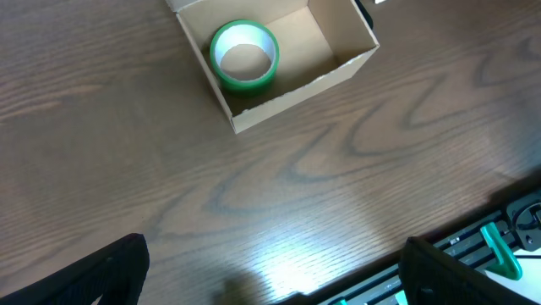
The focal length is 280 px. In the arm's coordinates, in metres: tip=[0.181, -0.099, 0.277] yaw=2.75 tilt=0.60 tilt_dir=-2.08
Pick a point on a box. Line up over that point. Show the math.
Box: pixel (319, 29)
Spot straight below the gripper: (255, 206)
Offset right in the picture ≈ 0.094 m
Offset up in the picture ≈ 0.265 m
Picture right, in the arm's axes = (cos(yaw), sin(yaw)) = (cos(2.75), sin(2.75)) = (-0.924, 0.382)
Picture up, in the arm's axes = (-sin(yaw), cos(yaw)) = (-0.382, -0.924)
Move = offset right · picture right + offset up · picture up = 0.094 · (-0.924, 0.382) + 0.265 · (-0.382, -0.924) = (-0.188, -0.209) m
Target = tip + move = (0.181, -0.099) + (-0.188, -0.209) = (-0.007, -0.308) m
Length of the move = √((-0.188)² + (-0.209)²) = 0.281 m
Lined up before the move (within 0.02 m)? 0.281 ≥ 0.02, so no
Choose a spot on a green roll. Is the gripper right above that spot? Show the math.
Green roll: pixel (243, 32)
Spot straight below the gripper: (255, 206)
Offset right in the picture ≈ -0.021 m
Offset up in the picture ≈ 0.235 m
Picture right, in the arm's axes = (cos(yaw), sin(yaw)) = (cos(2.75), sin(2.75)) = (-0.924, 0.382)
Picture up, in the arm's axes = (-sin(yaw), cos(yaw)) = (-0.382, -0.924)
Move = offset right · picture right + offset up · picture up = -0.021 · (-0.924, 0.382) + 0.235 · (-0.382, -0.924) = (-0.070, -0.225) m
Target = tip + move = (0.181, -0.099) + (-0.070, -0.225) = (0.111, -0.324) m
Length of the move = √((-0.070)² + (-0.225)²) = 0.236 m
Lined up (within 0.02 m)? 0.236 ≥ 0.02, so no
